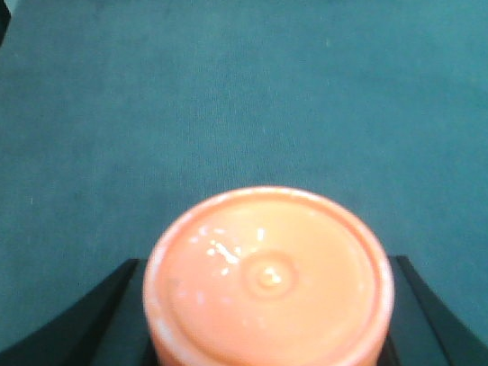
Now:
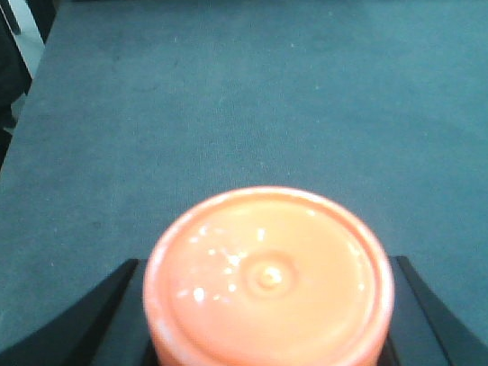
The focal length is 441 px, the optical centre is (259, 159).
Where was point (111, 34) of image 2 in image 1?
out of view
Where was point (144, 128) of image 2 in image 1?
[132, 86]
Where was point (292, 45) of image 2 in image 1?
out of view
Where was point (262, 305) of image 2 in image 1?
moved
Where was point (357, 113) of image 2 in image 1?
[372, 72]
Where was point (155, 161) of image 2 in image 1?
[144, 124]
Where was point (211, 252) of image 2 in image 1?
moved
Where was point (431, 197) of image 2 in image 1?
[454, 169]
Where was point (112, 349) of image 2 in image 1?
on the gripper
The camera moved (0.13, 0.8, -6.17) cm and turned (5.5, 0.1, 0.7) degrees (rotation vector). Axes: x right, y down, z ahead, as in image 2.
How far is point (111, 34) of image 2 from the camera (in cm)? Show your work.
In image 1: out of view, so can't triangulate
Estimated depth ≈ 76.4 cm
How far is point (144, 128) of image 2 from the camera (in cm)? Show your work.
In image 1: (132, 86)
Lens distortion: small
With the camera's turn undone = (132, 86) rotated by (-5.5, -0.1, -0.7) degrees = (132, 130)
Disparity in x = 132 - 144 = -12 px
Pixels from centre = 132 - 259 = -127 px
Depth = (focal length × move right - pixels from centre × move ahead) / disparity = (441 × 0.13 - (-127) × (-6.17)) / (-12) = (57.33 - 783.59) / (-12) = -726.26 / (-12) = 60.5 cm
